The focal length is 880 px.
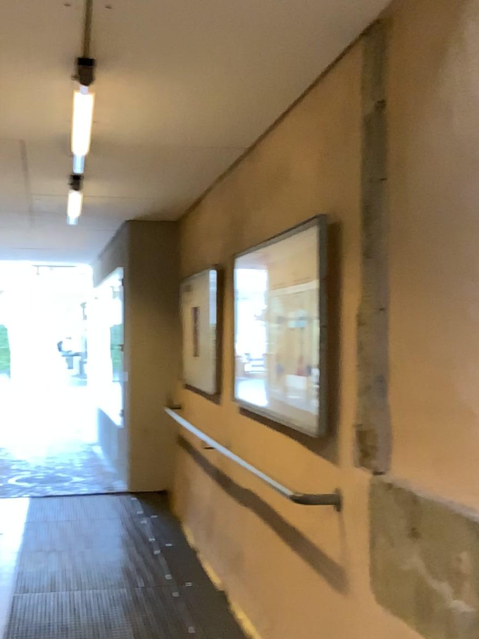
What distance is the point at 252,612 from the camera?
4.44 m

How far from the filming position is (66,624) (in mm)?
4451

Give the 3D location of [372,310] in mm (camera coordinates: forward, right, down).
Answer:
(3168, 474, -30)

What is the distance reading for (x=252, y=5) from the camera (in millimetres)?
2869

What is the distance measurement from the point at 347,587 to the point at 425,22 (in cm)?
198

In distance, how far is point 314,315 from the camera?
11.9ft

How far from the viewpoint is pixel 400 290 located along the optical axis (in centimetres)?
295

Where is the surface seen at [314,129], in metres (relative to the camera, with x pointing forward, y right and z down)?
(3.84, 0.32, -0.82)

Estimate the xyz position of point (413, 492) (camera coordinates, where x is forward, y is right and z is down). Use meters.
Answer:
(2.78, 0.55, 0.55)

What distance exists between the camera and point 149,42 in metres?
3.21

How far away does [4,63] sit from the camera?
3414 mm

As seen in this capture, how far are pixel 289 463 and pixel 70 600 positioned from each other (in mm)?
1695

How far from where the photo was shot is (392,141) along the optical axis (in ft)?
9.91

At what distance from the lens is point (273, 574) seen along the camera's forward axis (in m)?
4.19
